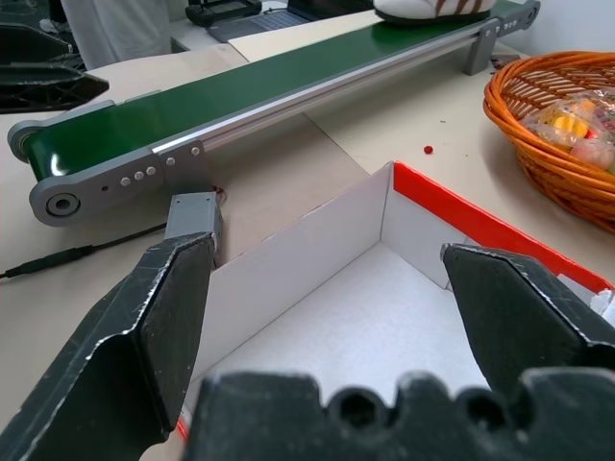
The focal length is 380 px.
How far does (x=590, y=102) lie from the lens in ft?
1.197

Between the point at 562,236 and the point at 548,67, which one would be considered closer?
the point at 562,236

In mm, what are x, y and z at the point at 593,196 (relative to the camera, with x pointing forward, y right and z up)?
(295, 227, 24)

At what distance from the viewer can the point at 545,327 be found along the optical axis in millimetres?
65

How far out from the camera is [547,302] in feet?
0.214

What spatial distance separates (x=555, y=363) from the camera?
6.3cm

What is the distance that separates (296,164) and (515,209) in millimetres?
214

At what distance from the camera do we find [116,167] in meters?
0.280

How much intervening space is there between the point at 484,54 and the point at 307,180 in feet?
1.124

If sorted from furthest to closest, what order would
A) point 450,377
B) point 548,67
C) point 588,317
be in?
1. point 548,67
2. point 450,377
3. point 588,317

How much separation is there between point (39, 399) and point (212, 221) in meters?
0.236

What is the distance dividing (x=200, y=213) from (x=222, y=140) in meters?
0.077

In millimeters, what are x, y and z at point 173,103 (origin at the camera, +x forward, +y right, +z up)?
(348, -120, 114)

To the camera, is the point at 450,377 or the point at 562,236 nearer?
the point at 450,377

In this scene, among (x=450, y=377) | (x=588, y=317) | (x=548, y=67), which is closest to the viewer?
(x=588, y=317)

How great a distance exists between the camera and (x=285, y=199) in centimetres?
35.9

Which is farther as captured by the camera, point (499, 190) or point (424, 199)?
point (499, 190)

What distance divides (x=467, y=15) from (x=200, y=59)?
382 millimetres

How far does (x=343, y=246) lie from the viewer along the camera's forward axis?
0.278m

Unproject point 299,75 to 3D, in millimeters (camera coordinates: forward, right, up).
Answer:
(387, -5, 155)

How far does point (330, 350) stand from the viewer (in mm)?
252

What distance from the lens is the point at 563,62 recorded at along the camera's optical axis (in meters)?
0.425

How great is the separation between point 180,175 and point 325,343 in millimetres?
183
